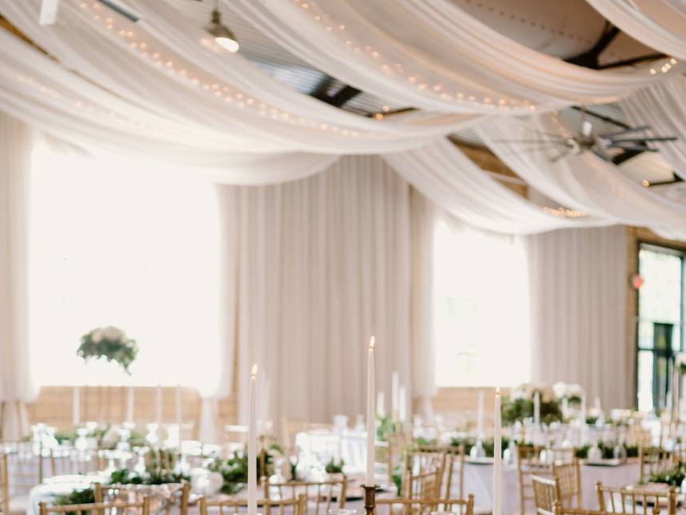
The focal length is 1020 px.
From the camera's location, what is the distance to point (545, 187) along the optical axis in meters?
10.3

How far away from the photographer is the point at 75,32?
6336mm

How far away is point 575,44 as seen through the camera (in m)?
8.36

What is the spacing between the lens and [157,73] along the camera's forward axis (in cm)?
691

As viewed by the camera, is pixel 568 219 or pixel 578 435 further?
pixel 568 219

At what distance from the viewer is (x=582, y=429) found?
914 centimetres

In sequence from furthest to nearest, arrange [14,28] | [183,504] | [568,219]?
[568,219] → [14,28] → [183,504]

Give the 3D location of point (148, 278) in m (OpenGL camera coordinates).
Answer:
(-2.04, -0.21, -10.70)

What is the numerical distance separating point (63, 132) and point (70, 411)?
3061 mm

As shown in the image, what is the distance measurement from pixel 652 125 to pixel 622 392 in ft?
27.3

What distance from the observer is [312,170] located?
35.3 feet

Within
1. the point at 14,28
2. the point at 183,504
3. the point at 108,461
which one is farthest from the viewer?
the point at 14,28

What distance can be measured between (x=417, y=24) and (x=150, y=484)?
297 centimetres

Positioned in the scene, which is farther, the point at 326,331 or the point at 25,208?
the point at 326,331

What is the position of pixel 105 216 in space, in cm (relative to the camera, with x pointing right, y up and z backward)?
(-241, 41, -1038)

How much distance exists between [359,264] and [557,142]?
12.4ft

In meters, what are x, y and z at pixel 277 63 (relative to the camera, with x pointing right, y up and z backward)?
(-0.65, 1.90, -9.99)

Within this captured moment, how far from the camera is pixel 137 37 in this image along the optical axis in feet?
20.5

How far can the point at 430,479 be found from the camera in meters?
5.95

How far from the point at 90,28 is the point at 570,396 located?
7.05m

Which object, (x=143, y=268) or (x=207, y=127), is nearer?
(x=207, y=127)

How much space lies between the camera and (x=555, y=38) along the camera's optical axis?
828 cm

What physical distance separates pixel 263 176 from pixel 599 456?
14.2 ft
